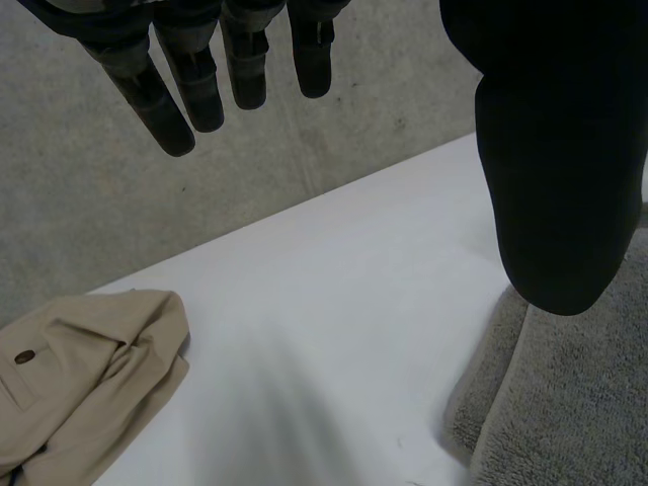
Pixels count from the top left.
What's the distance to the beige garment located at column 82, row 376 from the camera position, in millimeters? It's 330mm away.
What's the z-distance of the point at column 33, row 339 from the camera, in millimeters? That's 362mm.
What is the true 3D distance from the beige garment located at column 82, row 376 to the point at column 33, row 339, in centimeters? approx 7.5cm
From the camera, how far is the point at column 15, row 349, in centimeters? The depth is 35.1cm.
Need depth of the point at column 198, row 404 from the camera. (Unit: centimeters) Close to 33.0cm.
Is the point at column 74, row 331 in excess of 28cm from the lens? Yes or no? yes
